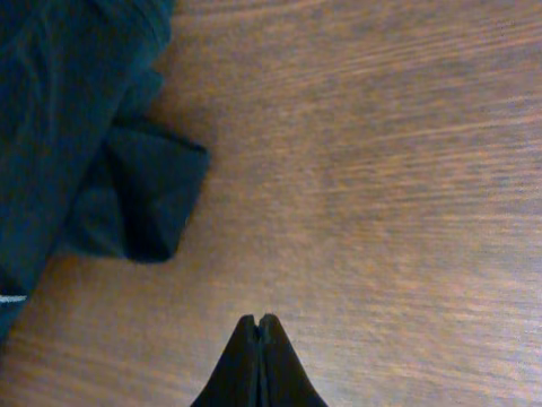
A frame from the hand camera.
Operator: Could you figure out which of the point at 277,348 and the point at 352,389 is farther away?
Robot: The point at 352,389, I'd say.
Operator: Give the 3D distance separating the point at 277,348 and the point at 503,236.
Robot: It comes to 8.0 cm.
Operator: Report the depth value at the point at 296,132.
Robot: It's about 12.6 cm away.
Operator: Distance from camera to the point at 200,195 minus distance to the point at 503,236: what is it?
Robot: The point at 200,195 is 2.8 cm farther back.
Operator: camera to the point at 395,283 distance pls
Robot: Approximately 11.9 cm.
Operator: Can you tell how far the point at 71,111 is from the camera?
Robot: The point at 71,111 sits about 12.3 cm away.
